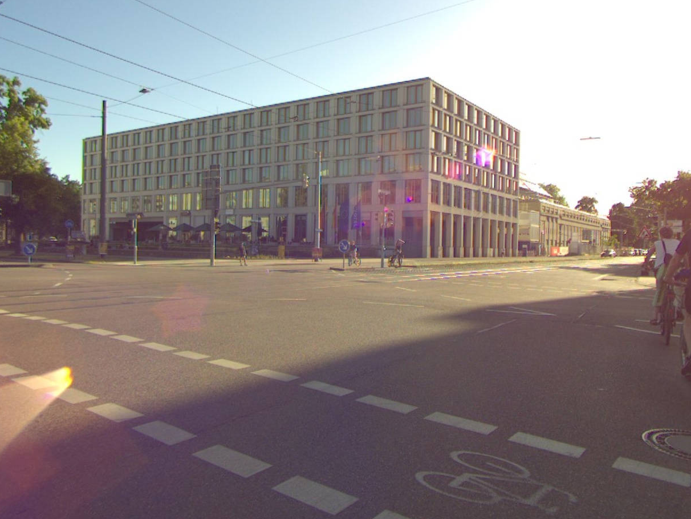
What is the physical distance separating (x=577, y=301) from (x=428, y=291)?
3.73 meters

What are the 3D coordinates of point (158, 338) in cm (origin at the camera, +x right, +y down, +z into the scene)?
(-251, 102, 742)

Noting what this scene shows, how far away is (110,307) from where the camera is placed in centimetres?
1049

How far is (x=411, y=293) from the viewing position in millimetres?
14676

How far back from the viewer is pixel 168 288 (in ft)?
49.4

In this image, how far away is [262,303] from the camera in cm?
1150

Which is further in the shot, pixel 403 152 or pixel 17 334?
pixel 403 152

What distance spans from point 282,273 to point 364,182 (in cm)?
5904

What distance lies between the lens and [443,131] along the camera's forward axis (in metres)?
78.9

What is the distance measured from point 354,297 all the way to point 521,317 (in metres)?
3.92

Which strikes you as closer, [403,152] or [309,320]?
[309,320]

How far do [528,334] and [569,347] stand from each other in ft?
3.10

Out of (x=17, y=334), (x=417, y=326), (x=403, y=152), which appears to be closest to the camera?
(x=17, y=334)

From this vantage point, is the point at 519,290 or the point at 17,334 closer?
the point at 17,334

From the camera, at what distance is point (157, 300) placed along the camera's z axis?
1181cm

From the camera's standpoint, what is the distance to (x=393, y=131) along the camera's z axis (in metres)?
77.6

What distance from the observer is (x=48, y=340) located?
7.05m

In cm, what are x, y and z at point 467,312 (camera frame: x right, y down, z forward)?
(239, 99, 1128)

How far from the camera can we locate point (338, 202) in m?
74.2

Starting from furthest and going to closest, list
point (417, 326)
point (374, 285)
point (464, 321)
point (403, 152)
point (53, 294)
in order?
point (403, 152)
point (374, 285)
point (53, 294)
point (464, 321)
point (417, 326)

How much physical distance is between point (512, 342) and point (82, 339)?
5922 mm

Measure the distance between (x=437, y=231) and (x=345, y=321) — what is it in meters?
70.1

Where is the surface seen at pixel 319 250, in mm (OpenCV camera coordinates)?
(-2875, -961, 61841)
